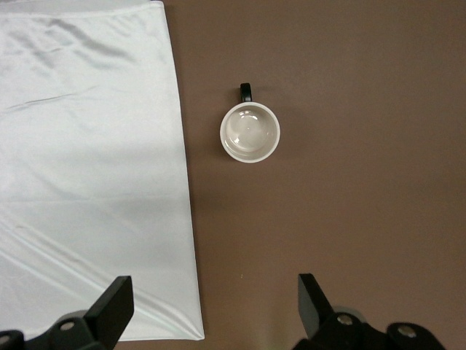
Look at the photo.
Is the black handle located at (x=245, y=87) within a radius of 600 millimeters around the gripper fingertips? Write 1 for yes and 0 for no.

1

In your own frame, how far and which ways do you need to move to touch the cup located at (x=250, y=127), in mm?

right: 43, up: 106 and forward: 371

